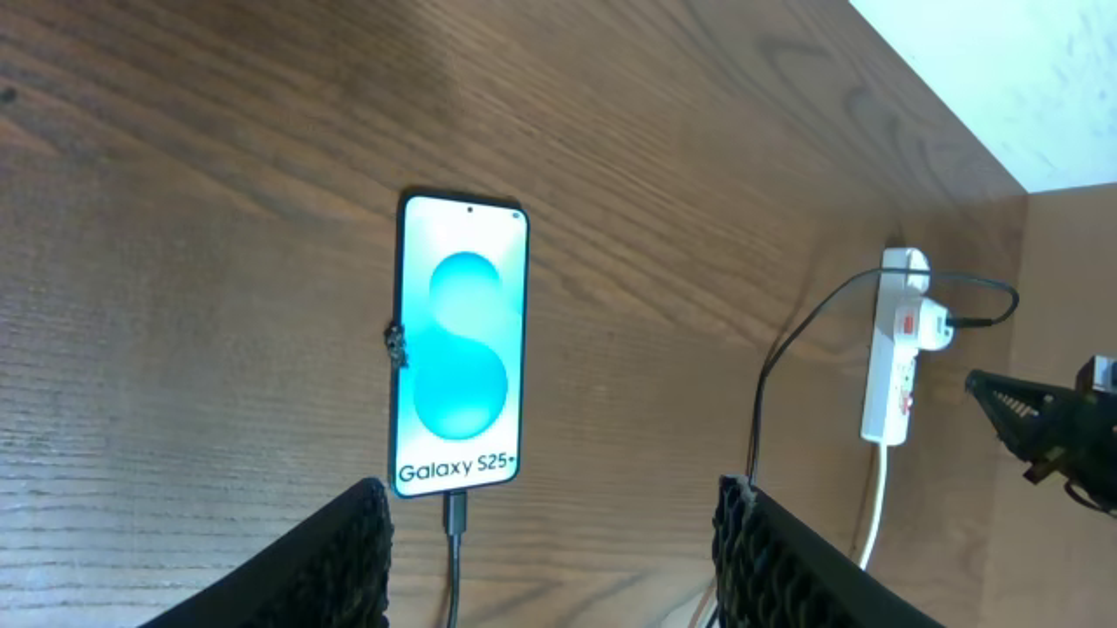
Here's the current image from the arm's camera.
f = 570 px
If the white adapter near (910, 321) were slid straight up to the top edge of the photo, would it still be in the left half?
no
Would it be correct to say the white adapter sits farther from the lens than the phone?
yes
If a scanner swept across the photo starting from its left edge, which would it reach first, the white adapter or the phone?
the phone
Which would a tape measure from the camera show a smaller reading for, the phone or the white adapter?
the phone
